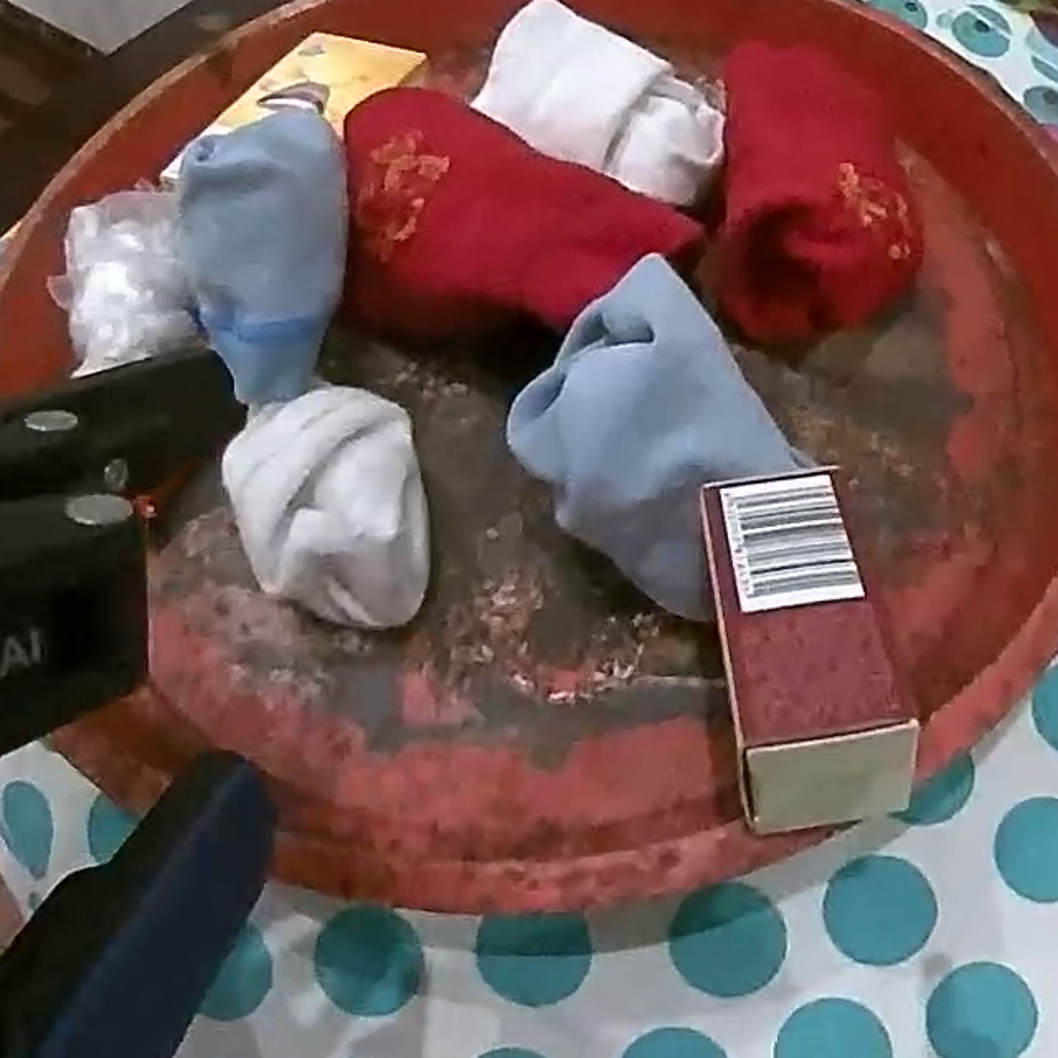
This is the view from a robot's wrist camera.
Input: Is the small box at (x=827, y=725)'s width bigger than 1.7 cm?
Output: Yes
